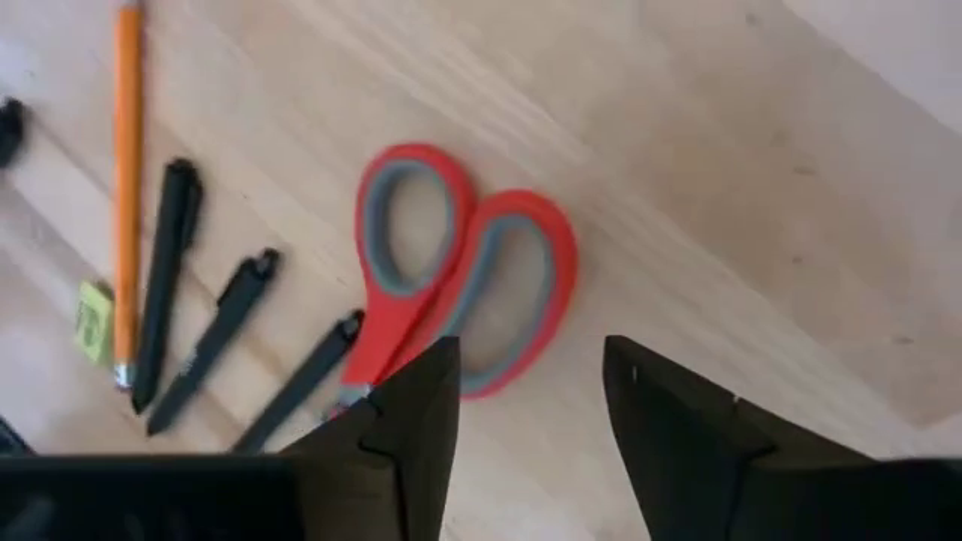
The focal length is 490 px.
* **L/R of the scissors seen at x=418, y=307 w.r.t. gripper:** Left
* **claw alignment to the orange pencil seen at x=128, y=128:** Left 14.5 centimeters / up 4.3 centimeters
* **remaining TCP advance to the black pen seen at x=251, y=277:** 6.8 centimeters
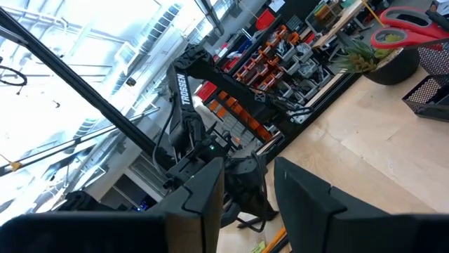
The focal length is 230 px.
* **L/R of the red-handled scissors seen at x=418, y=31 w.r.t. gripper:** Right
* **remaining TCP advance to the red-handled scissors seen at x=418, y=31:** 25.4 centimeters
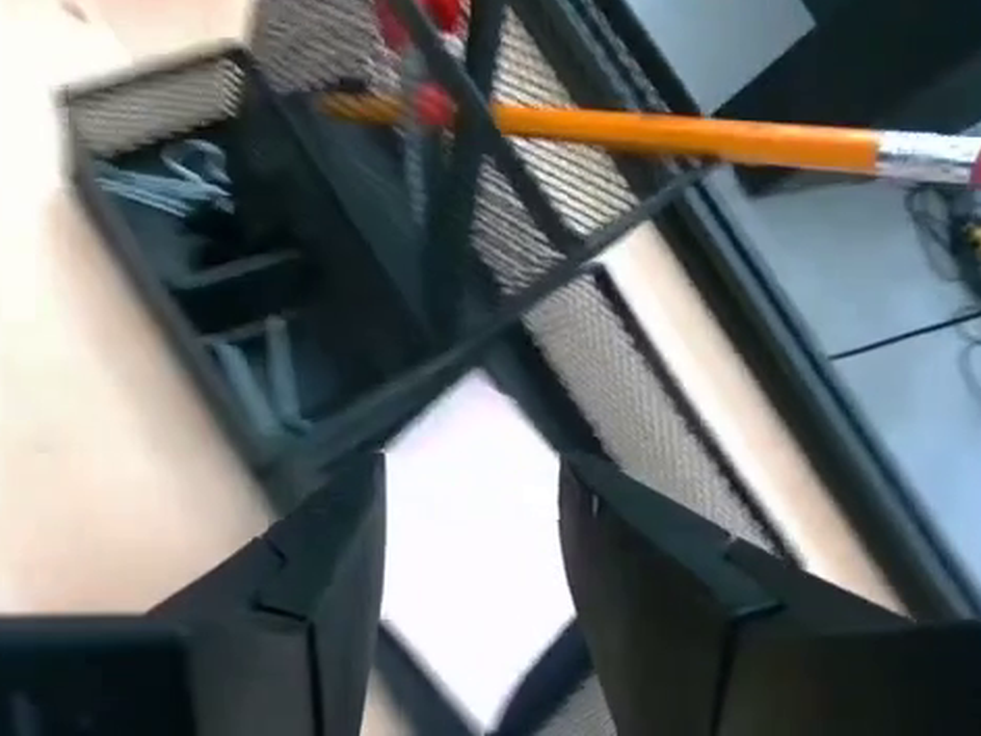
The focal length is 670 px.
* **L/R of the orange pencil seen at x=967, y=161 w.r.t. gripper:** Right
* **remaining TCP advance to the orange pencil seen at x=967, y=161:** 2.5 centimeters
